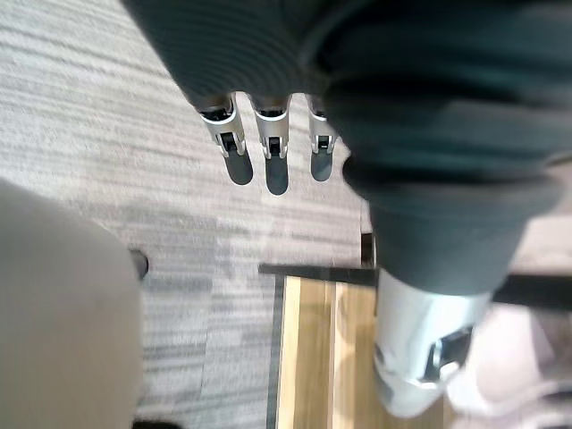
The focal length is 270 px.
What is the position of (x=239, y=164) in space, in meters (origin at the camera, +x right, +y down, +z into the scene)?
(-0.033, -0.035, 0.162)

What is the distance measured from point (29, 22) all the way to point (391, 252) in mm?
703

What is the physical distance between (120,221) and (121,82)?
0.26m

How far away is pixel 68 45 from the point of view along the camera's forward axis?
0.47 metres

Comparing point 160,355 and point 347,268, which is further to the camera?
point 160,355

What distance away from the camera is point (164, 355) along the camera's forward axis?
1.621 feet

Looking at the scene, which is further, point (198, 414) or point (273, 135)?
point (198, 414)

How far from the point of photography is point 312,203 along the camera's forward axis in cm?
66.4

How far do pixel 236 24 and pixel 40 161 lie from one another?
0.57 metres

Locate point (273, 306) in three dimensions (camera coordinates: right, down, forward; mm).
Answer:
(-45, 187, 594)

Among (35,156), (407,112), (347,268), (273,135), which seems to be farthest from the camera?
(35,156)

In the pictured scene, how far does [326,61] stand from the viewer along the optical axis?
5.5 centimetres

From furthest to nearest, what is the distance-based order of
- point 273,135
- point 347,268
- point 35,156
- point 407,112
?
point 35,156, point 347,268, point 273,135, point 407,112

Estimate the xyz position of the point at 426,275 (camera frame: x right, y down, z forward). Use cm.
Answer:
(3.2, 1.3, 6.5)

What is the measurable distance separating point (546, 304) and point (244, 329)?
0.52 metres

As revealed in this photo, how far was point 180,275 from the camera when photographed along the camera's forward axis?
52.1cm

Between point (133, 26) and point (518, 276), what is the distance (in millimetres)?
709

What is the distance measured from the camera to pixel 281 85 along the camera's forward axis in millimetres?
73

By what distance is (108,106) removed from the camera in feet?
1.62

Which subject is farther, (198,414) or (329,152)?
(198,414)

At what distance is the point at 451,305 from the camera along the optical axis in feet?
0.23

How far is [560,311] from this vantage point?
0.14 m

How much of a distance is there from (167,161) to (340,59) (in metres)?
0.55
